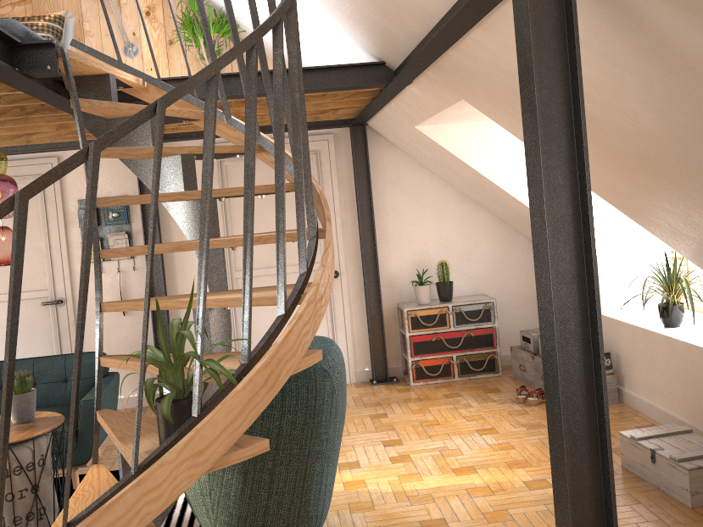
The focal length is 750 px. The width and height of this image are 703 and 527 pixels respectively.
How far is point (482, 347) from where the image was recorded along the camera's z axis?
6.73 metres

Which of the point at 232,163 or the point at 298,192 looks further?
the point at 232,163

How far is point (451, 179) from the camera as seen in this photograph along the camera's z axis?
668 centimetres

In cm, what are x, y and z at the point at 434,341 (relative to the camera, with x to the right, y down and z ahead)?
(73, 69, 668)

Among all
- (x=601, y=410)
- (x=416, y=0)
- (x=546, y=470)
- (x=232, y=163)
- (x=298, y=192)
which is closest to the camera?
(x=601, y=410)

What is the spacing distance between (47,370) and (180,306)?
2666mm

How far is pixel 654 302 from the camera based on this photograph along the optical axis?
5.94m

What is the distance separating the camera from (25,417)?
4208 mm

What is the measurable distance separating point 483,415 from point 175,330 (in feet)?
11.5

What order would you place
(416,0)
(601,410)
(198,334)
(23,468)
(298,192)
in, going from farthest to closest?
(23,468) > (416,0) > (298,192) > (198,334) > (601,410)

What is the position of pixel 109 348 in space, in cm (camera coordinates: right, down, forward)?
(-217, 76, 676)

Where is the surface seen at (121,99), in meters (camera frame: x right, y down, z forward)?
(-1.36, -0.97, 4.38)

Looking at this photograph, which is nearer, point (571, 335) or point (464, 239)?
point (571, 335)

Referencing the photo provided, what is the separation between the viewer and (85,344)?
6738 mm

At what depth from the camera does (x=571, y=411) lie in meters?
2.22

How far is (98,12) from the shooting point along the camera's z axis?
650 centimetres

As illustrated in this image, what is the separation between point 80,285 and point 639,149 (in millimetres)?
2368

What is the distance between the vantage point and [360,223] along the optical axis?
677 cm

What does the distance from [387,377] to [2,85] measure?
4281mm

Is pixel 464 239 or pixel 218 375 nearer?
pixel 218 375

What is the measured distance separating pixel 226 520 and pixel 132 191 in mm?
3807

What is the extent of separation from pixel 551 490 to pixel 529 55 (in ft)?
9.34

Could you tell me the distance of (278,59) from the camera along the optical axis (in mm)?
2876
